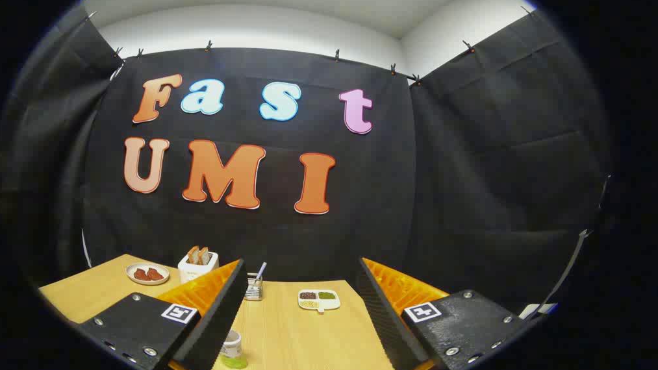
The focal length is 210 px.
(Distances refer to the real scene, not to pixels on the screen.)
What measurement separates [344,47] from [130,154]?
171.4 centimetres

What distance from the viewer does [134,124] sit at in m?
0.74

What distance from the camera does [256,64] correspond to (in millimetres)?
932

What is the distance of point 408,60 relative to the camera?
1491 mm

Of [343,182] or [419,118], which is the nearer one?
[343,182]

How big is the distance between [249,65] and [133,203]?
104.4cm

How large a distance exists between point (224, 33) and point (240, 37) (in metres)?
0.16

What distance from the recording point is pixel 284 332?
44.4 centimetres

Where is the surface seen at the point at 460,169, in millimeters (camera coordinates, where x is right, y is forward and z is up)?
(629, 875, 73)

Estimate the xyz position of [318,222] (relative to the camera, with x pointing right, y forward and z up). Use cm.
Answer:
(-4.4, 93.5, -19.1)

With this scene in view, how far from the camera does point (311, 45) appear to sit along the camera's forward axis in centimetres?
127.2

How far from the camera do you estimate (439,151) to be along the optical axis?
99.6cm

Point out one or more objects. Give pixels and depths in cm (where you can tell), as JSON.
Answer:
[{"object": "light wooden table", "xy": [298, 348]}, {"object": "utensil", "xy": [254, 287], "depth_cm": 67.0}]

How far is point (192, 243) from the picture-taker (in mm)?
788

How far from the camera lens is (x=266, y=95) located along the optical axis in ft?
3.04

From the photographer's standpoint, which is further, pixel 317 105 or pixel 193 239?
pixel 317 105

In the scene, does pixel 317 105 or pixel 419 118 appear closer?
pixel 317 105

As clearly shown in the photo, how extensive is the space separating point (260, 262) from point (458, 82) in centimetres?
144.4
